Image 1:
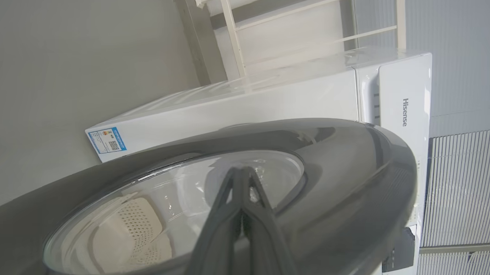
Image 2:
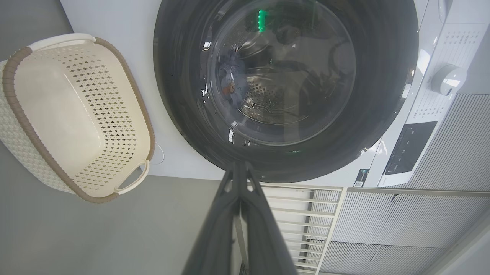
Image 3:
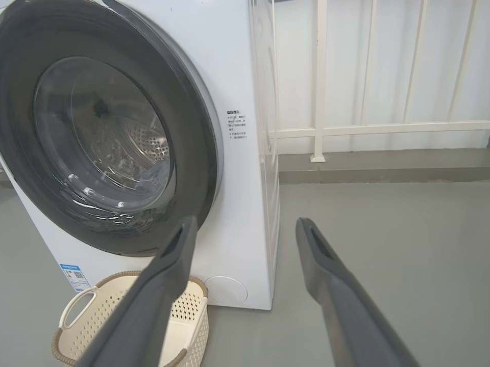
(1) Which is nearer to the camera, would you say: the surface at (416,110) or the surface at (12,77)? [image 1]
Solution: the surface at (416,110)
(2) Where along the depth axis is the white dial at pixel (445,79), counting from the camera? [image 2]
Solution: around 32.0 cm
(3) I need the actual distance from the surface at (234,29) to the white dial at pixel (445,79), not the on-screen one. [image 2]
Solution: around 40.0 cm
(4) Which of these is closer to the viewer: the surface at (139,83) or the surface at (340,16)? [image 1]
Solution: the surface at (139,83)
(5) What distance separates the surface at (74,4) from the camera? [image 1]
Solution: around 57.6 cm
